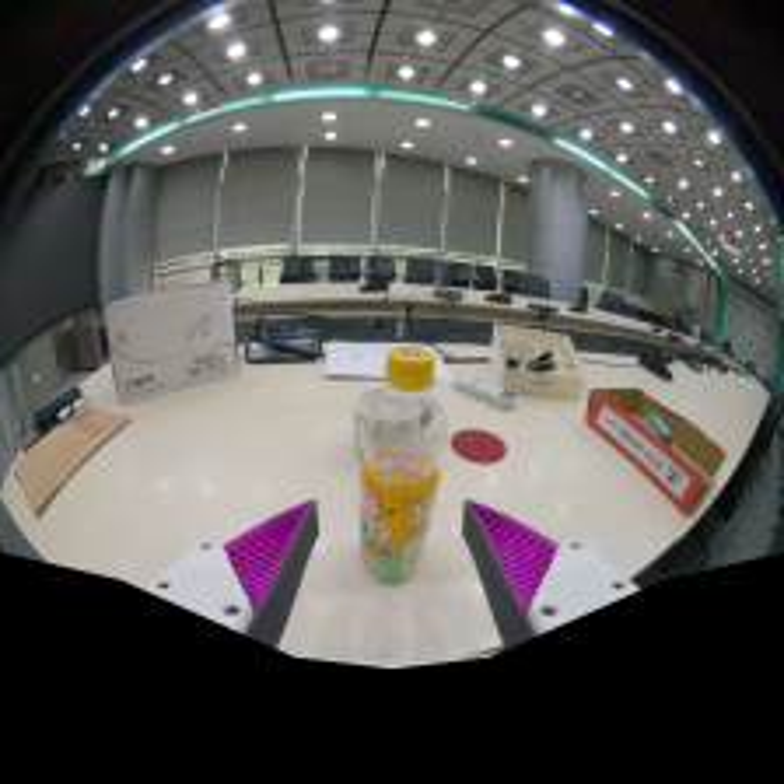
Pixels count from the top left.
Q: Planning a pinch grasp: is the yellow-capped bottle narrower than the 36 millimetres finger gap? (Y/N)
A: N
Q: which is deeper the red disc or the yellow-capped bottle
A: red disc
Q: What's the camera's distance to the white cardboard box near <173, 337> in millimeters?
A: 519
